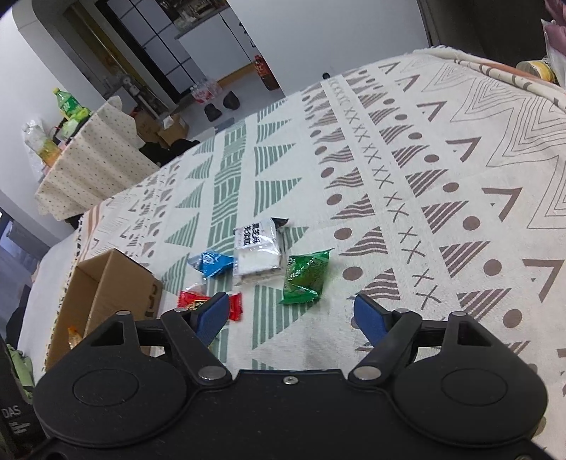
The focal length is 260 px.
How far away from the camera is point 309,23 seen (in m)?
1.02

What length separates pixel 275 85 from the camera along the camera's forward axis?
1653 mm

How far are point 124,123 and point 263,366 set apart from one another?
3.462 ft

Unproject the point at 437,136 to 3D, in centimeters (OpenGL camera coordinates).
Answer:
(17.5, 11.4, -26.3)

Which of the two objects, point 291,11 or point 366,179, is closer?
point 366,179

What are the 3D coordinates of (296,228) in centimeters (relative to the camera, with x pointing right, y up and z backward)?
(0.7, 0.4, -29.4)

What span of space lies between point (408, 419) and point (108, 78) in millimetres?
3551

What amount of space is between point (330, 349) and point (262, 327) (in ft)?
0.24

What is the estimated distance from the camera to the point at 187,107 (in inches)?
99.08

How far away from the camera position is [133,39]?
6.843ft

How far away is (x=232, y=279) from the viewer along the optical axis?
29.6cm

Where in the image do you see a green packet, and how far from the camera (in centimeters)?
(304, 274), 22.1 centimeters

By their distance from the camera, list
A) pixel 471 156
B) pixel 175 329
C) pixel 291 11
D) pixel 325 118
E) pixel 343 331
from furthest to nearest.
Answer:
pixel 291 11 → pixel 325 118 → pixel 471 156 → pixel 343 331 → pixel 175 329

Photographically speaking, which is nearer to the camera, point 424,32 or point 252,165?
point 252,165

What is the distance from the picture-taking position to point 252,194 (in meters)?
0.37

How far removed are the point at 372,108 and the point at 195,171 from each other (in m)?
0.36

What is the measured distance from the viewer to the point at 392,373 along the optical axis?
5.6 cm

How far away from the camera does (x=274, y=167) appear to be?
379 millimetres
